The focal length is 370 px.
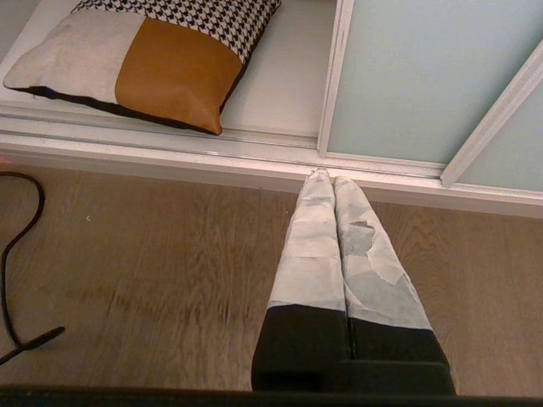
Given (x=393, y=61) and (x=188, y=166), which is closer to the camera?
(x=393, y=61)

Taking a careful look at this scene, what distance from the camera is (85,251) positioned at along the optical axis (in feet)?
2.420

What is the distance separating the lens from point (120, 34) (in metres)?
0.705

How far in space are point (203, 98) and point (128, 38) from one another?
19.6 cm

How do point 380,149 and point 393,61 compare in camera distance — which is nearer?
point 393,61

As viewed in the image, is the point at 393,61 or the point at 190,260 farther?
the point at 190,260

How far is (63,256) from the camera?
734 mm

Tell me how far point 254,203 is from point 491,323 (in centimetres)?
52.2

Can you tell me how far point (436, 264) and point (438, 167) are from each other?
7.73 inches

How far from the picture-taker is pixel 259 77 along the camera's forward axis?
825mm

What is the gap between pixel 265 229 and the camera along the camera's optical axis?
75.0 cm

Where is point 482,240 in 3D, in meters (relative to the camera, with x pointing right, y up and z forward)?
(0.443, -0.078, 0.733)

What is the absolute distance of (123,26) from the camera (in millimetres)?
712

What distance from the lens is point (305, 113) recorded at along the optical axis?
2.558ft

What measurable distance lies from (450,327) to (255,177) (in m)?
0.479

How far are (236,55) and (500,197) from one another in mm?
600

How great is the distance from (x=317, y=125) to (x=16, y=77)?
57.5 centimetres

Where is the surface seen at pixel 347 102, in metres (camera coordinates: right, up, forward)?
(0.123, 0.164, 0.588)

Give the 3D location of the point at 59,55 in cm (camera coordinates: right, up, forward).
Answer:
(-38.9, 27.2, 69.6)

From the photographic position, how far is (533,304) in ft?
2.228

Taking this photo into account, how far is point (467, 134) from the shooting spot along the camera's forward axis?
613mm
